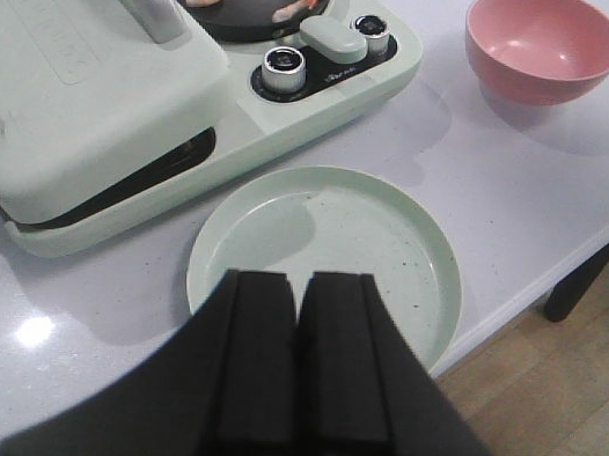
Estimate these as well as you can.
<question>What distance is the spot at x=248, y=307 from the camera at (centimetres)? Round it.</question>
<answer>10 cm</answer>
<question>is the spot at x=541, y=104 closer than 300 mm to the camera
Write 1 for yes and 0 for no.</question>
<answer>0</answer>
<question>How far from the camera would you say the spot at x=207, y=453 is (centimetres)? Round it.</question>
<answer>7 cm</answer>
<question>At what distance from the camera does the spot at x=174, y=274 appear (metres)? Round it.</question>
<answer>0.40 m</answer>
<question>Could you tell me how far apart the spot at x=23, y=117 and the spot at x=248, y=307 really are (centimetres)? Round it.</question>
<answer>30 cm</answer>
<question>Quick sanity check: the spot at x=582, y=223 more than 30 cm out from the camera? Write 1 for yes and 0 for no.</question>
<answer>1</answer>
